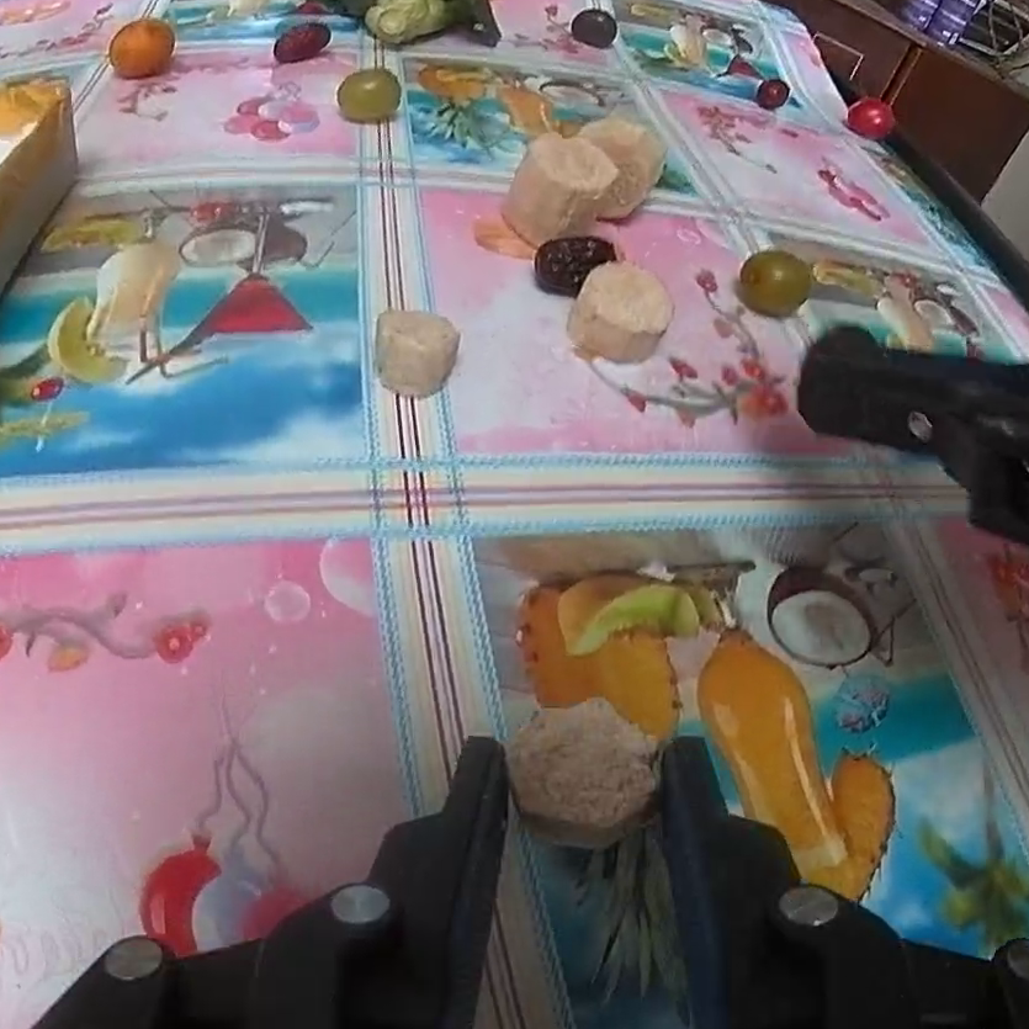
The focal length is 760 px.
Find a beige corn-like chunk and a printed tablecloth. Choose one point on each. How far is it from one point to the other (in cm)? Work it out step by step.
Beige corn-like chunk: pixel (584, 764), depth: about 11.3 cm
Printed tablecloth: pixel (123, 701), depth: about 12.7 cm
Gap across the image: about 9.0 cm
Depth gap = 12.7 - 11.3 = 1.4 cm
Total distance = sqrt(gap across the image^2 + depth gap^2) = sqrt(9.0^2 + 1.4^2) = 9.1 cm
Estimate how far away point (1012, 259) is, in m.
0.37
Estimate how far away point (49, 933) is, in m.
0.10
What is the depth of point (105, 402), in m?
0.16
